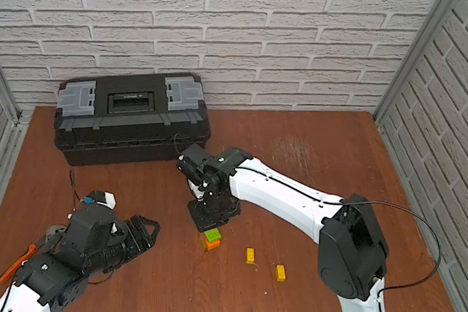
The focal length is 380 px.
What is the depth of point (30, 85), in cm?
118.6
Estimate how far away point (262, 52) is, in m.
1.09
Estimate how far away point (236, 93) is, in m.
1.21
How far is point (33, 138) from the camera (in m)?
1.17
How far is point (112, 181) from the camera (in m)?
1.07
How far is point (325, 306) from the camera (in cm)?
86.7
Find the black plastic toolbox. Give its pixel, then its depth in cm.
(148, 116), 98.3 cm
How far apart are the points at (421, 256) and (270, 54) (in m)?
0.65
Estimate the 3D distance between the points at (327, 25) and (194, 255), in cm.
70.2
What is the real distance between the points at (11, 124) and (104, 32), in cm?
47.3
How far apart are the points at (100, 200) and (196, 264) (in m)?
0.33
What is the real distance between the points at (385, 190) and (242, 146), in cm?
41.0
